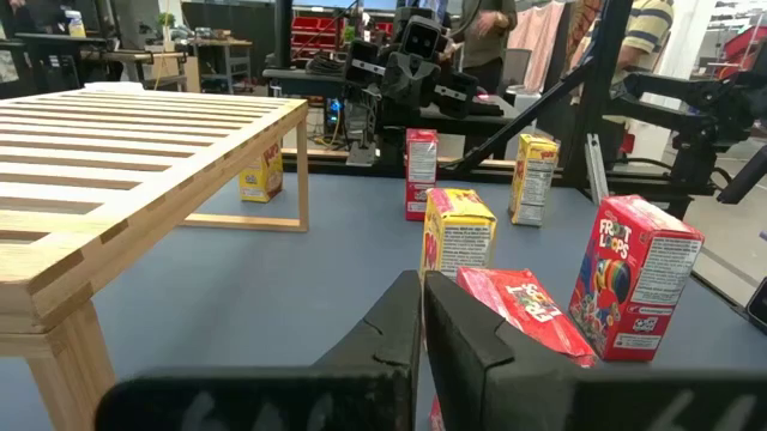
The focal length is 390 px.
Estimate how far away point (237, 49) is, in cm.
474.0
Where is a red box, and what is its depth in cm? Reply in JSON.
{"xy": [642, 249], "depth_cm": 28.8}
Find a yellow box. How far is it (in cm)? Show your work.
Location: (536, 155)
Edge pixels: (525, 224), (540, 136)
Size in pixels = sqrt((540 - 525)**2 + (224 - 136)**2) = 89 px
Physical size ~ 12.6 cm
Depth = focal length * physical size / size in pixels = 390 * 12.6 / 89 = 55.2 cm
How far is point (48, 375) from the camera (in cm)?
11.8
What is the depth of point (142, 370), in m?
0.291
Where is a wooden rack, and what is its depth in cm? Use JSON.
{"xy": [118, 159], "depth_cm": 20.7}
